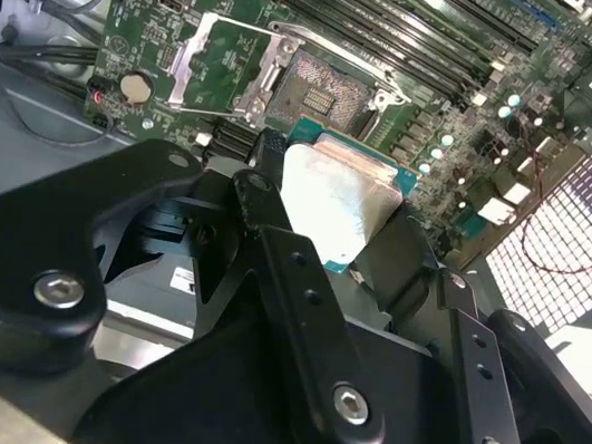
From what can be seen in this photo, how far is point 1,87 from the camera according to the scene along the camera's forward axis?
28.3 cm

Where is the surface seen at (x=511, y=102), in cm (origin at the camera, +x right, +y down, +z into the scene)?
(14.3, -7.9, 28.7)

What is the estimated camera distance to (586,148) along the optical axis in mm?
281

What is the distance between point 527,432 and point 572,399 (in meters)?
0.013

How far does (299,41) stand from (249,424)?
255 mm

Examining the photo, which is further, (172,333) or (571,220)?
(571,220)

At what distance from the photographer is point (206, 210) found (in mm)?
103

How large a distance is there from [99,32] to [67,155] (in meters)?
0.087

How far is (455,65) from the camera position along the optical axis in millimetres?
280

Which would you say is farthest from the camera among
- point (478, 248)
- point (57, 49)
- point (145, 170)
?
point (478, 248)

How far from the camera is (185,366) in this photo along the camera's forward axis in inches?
2.54

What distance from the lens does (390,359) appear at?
0.277 feet

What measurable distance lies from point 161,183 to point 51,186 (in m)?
0.021

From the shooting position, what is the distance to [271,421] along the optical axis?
0.063 metres

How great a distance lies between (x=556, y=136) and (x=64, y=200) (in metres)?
0.323

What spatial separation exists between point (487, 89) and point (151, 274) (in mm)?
233

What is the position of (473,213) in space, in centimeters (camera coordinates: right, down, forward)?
(14.1, -0.7, 34.7)

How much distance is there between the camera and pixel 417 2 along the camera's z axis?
26.0cm

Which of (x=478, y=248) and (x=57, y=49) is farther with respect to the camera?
(x=478, y=248)

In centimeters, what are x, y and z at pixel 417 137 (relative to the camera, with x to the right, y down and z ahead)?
(8.7, -6.0, 31.2)

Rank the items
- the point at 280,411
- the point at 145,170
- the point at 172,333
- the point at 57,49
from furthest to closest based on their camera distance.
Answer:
the point at 57,49 > the point at 172,333 > the point at 145,170 > the point at 280,411

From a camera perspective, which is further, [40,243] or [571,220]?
[571,220]

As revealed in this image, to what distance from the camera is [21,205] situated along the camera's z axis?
0.231 ft
